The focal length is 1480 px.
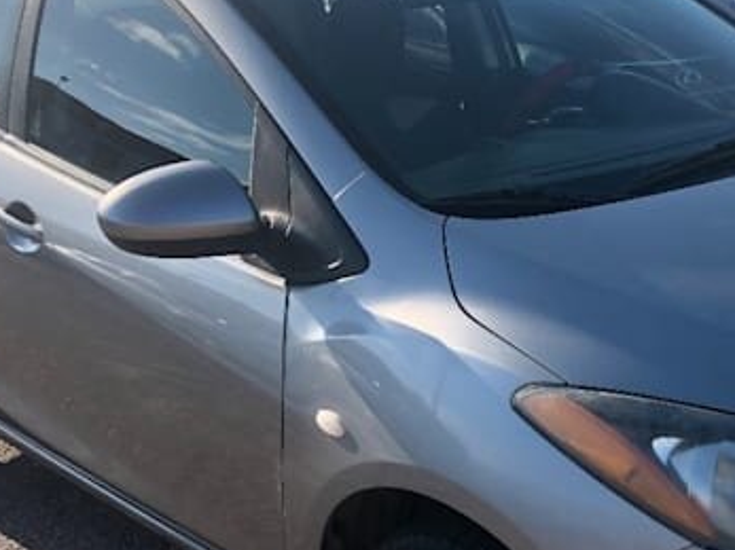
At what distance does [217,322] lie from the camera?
2867 millimetres

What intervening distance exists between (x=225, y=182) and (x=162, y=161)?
1.40 feet

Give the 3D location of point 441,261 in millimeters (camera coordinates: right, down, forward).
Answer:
(128, -24, 2547)

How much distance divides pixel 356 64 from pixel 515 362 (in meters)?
0.94

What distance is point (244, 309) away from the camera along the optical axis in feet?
9.20

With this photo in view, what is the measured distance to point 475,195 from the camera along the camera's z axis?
2.76m

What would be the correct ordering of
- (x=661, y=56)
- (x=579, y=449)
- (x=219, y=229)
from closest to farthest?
(x=579, y=449), (x=219, y=229), (x=661, y=56)

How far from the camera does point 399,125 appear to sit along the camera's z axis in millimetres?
2915

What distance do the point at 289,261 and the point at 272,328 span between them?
0.13m

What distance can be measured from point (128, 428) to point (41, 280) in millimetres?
421

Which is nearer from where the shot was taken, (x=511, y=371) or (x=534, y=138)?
(x=511, y=371)

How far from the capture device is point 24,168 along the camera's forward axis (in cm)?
353

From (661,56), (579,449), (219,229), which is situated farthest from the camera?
(661,56)

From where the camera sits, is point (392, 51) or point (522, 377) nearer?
point (522, 377)

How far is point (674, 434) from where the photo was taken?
2163 millimetres

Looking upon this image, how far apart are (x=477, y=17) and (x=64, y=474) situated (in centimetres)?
146

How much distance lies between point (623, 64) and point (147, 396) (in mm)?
1293

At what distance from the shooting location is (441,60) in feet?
10.5

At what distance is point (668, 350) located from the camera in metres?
2.27

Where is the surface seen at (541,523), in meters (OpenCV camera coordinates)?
(0.26, 0.38, 2.21)

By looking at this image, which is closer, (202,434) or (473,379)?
(473,379)

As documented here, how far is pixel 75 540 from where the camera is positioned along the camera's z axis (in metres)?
4.06

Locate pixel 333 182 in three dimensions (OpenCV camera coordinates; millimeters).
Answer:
(-60, -168, 2741)
